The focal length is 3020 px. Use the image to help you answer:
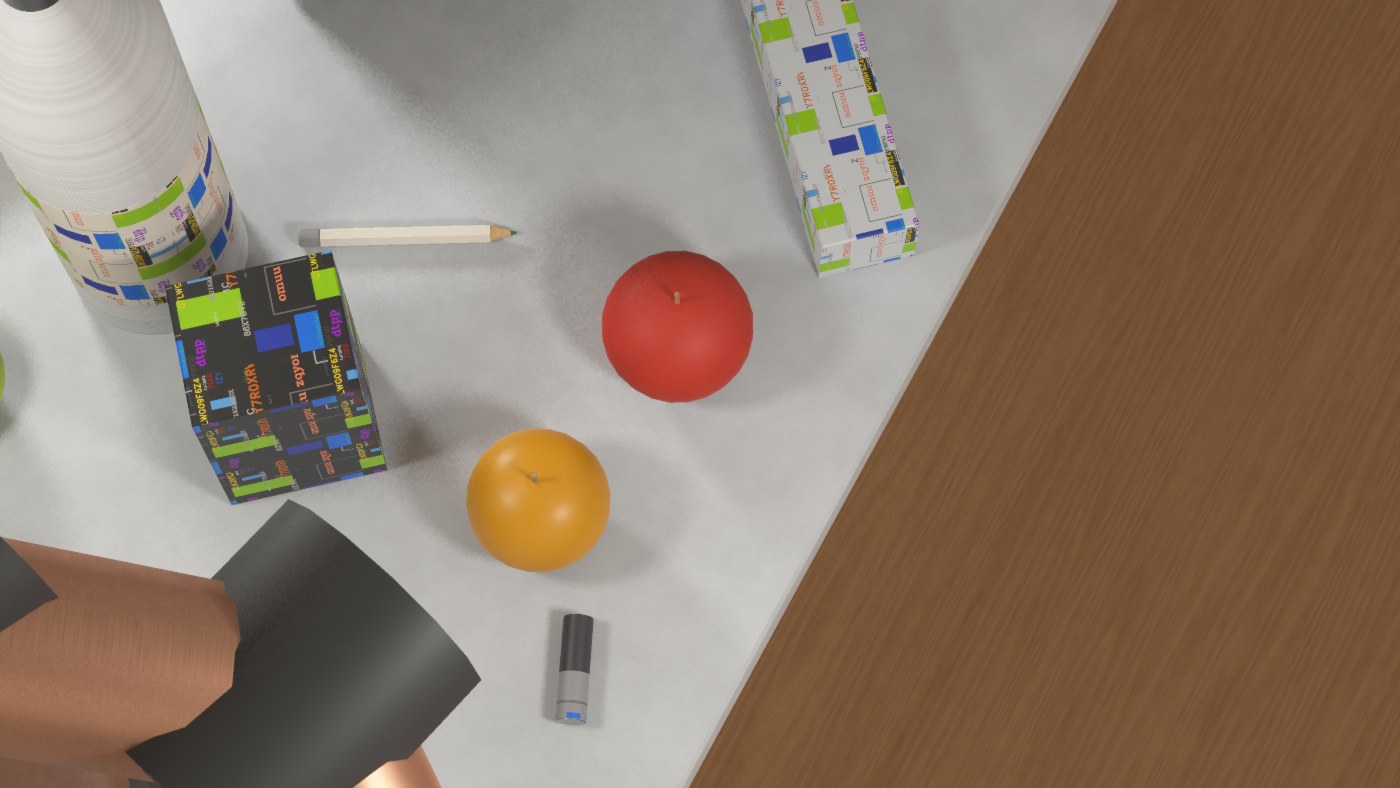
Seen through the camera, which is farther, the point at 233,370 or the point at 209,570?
the point at 209,570

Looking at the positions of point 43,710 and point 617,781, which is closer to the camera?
point 43,710

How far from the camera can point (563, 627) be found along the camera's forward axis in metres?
1.410

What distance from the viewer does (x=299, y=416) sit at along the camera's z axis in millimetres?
1345

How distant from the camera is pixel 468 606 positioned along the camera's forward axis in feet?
4.669

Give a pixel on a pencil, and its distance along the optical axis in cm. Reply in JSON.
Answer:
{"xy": [401, 235], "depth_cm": 147.5}

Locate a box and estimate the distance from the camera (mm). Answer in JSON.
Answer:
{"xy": [275, 377], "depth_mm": 1333}

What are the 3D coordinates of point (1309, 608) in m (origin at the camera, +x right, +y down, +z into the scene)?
(0.466, 0.164, 2.309)

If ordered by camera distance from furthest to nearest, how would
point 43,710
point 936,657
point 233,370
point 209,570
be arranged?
point 936,657 > point 209,570 > point 233,370 > point 43,710

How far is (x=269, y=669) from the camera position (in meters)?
1.037

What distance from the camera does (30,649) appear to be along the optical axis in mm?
1004

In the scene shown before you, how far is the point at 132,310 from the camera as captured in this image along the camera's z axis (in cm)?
143.6

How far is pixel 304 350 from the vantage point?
1337 millimetres

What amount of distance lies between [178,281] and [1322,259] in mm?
1234

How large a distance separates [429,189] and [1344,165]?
1.143 metres

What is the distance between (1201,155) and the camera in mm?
2430

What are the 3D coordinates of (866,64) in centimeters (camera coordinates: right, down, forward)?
(8.1, -16.0, 146.8)

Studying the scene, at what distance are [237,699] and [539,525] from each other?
1.170 feet

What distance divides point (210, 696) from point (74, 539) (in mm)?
423
